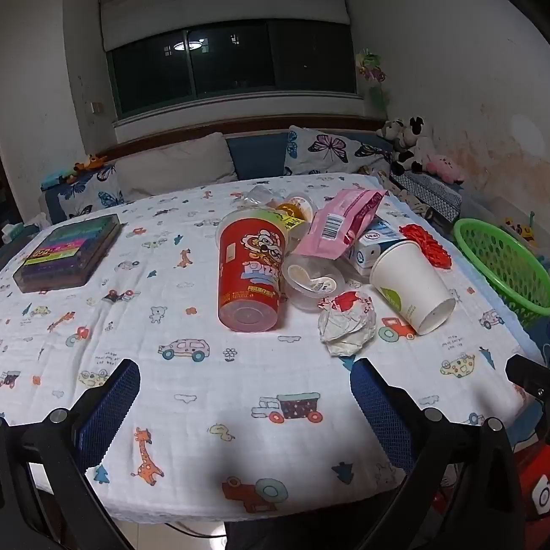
### Given that the red printed plastic cup at pixel 251,241 won't move, must the pink bag at pixel 343,220 go left or right to reach it?
left

### Which way must the red printed plastic cup at pixel 251,241 move to reach the milk carton at pixel 378,237, left or right?
right

### The red printed plastic cup at pixel 251,241 doesn't move. Which way, right or left, does the white paper cup at pixel 404,276 need to travel in the image to reach it?
left

### Is a finger opening of 4 centimetres too small for the red printed plastic cup at pixel 251,241? Answer yes or no.
yes

